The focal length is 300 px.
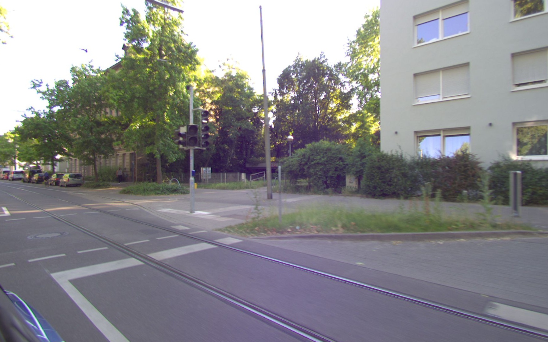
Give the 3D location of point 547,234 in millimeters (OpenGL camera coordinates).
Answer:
(5468, -1225, -6082)

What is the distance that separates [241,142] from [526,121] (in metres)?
33.4

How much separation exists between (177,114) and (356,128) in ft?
102

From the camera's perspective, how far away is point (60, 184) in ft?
113

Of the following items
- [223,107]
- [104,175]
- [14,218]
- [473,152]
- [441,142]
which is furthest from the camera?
[104,175]

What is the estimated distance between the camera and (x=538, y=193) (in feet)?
35.2

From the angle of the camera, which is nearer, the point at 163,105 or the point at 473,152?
the point at 473,152

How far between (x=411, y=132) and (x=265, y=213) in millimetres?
9666

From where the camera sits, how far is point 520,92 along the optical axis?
1226cm

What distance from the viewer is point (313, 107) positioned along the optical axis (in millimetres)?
35869

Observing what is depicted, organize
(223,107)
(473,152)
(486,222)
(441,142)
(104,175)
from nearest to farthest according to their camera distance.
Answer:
(486,222) < (473,152) < (441,142) < (223,107) < (104,175)

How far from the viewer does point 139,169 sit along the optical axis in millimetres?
36753

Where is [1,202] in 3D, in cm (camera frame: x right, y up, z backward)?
(-1314, -148, -1475)

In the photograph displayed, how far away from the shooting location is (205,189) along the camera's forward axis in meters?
23.8

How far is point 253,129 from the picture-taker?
35.1 m

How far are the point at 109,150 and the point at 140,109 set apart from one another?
9948 millimetres

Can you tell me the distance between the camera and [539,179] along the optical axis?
10762mm

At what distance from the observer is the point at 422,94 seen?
1493cm

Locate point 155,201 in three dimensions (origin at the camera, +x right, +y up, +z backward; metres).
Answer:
(-5.86, -1.46, -15.08)

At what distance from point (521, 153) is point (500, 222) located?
8117 mm

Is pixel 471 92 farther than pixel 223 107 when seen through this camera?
No

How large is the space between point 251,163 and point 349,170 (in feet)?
82.6

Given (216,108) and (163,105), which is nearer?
(163,105)
